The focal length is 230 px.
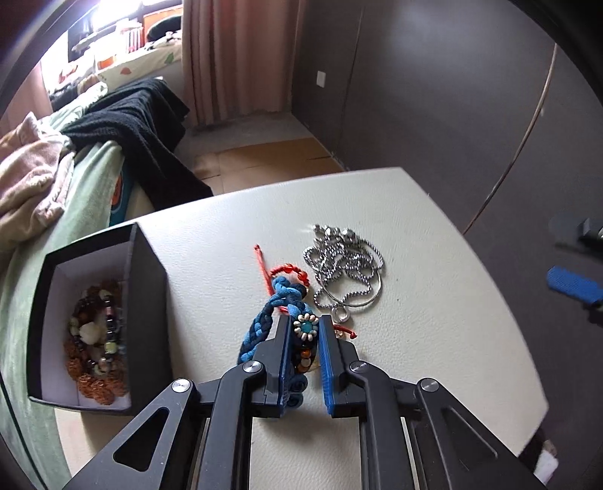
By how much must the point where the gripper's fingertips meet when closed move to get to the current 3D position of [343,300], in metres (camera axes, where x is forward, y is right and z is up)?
(0.032, 0.029, 0.007)

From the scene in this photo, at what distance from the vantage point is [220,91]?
1000mm

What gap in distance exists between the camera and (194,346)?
0.134 metres

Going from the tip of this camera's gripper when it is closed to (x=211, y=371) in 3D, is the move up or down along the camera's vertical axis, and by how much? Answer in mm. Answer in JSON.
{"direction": "down", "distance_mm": 34}

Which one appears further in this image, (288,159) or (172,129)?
(288,159)

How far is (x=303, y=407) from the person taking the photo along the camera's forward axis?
0.120 metres

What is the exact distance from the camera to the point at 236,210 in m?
0.204

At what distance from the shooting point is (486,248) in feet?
1.466

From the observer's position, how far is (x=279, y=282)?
14.2cm

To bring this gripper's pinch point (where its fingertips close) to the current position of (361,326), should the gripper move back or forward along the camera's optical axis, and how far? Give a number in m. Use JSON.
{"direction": "forward", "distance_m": 0.022}

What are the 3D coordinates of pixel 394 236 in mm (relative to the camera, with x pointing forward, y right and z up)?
(201, 83, 24)

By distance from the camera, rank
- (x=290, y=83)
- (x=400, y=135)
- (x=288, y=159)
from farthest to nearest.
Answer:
(x=290, y=83) > (x=288, y=159) > (x=400, y=135)

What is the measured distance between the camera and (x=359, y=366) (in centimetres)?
7.9

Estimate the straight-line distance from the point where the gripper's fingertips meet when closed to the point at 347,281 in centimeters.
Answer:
5.7

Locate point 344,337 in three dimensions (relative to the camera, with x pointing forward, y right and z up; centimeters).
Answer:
(14.4, 2.7, -4.9)

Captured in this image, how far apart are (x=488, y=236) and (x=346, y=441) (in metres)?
0.563

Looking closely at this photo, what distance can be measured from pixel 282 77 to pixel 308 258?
142.6 cm

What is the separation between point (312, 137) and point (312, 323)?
1282mm

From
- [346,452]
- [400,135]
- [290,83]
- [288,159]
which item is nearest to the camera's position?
[346,452]

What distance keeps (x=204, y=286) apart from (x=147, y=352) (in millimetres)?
71

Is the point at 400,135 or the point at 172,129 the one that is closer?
the point at 400,135

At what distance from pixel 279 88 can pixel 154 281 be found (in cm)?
146.5

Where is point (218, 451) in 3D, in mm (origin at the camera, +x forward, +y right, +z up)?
(40, -21, -47)

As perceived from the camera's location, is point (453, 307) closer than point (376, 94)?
Yes

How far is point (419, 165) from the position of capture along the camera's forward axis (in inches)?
23.21

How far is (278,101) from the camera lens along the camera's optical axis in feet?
3.965

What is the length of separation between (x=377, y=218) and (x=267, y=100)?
55.20 inches
